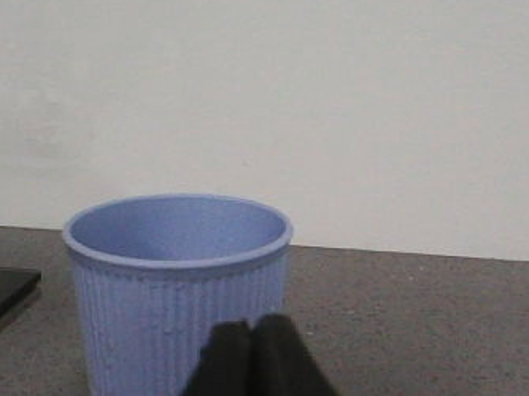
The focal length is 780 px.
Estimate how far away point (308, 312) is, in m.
0.466
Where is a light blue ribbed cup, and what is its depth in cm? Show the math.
Location: (177, 326)
Edges: (84, 345), (279, 311)
Apparent span = √((279 - 84)² + (345 - 311)²) = 198 px
Actual span ≈ 6.8 cm
Depth = focal length × actual span / apparent span = 780 × 6.8 / 198 = 26.8 cm
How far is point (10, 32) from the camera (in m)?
0.585
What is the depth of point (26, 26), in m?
0.583
